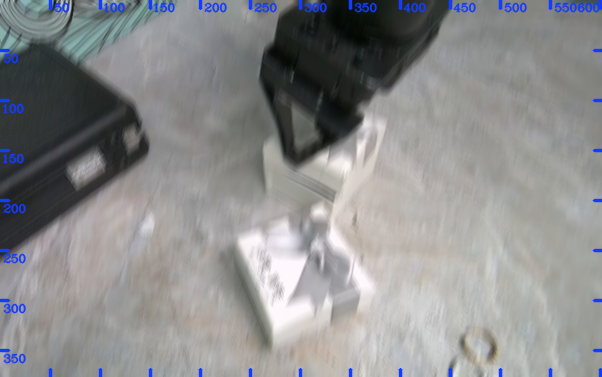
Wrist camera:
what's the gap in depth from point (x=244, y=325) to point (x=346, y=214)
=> about 2.7 inches
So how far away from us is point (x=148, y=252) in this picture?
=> about 10.7 inches
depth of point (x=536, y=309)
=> about 10.1 inches
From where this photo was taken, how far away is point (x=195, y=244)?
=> about 10.9 inches
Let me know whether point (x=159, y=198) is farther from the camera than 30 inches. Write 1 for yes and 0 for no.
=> 0
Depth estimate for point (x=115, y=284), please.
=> about 9.9 inches
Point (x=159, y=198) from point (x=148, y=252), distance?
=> about 2.3 inches
